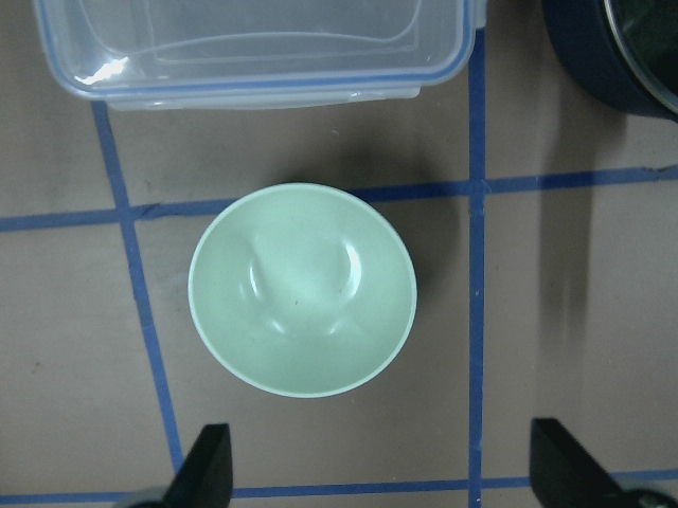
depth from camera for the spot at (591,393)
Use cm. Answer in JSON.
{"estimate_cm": 36.2}
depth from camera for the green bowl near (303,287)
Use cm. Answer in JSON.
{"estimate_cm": 34.3}
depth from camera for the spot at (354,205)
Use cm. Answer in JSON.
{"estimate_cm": 27.7}
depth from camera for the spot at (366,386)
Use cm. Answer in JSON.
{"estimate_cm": 36.9}
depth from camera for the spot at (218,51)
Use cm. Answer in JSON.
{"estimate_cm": 30.1}
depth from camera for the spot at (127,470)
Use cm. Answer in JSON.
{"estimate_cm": 40.0}
